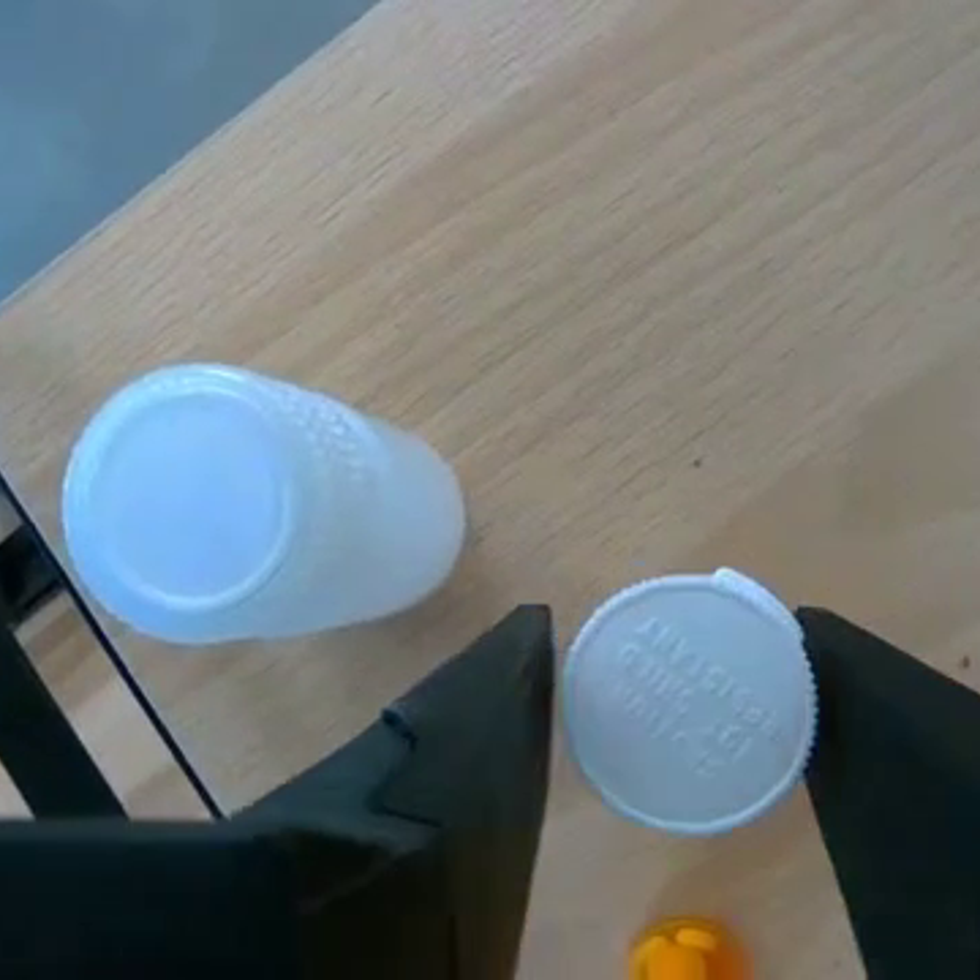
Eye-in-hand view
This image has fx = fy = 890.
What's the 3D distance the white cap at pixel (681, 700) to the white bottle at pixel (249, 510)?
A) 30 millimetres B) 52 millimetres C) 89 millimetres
B
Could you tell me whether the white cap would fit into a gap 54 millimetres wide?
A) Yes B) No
A
